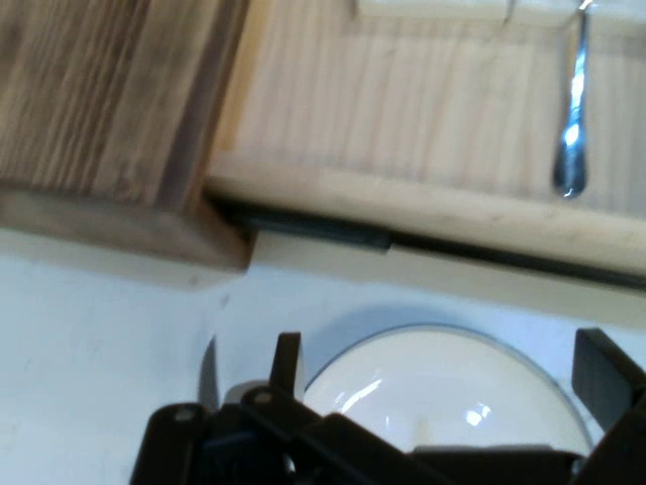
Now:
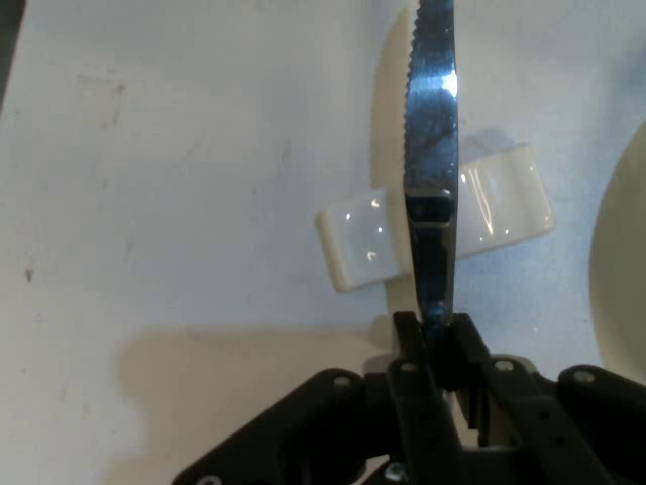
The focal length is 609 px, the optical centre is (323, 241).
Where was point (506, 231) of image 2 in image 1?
out of view
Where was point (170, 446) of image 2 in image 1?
out of view
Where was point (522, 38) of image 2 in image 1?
[222, 378]
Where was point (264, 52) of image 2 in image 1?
[84, 404]
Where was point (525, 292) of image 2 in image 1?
out of view
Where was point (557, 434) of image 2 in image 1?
on the gripper
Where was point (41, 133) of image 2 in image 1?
out of view
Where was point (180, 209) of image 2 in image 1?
out of view
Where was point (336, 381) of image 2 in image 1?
on the gripper
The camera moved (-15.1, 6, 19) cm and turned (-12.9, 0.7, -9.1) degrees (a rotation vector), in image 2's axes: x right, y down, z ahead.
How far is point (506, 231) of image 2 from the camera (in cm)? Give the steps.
Match in image 1: out of view, so can't triangulate
Depth by eye: about 20.2 cm
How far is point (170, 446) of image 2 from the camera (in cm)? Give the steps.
Match in image 1: out of view, so can't triangulate
Depth by eye: about 22.2 cm
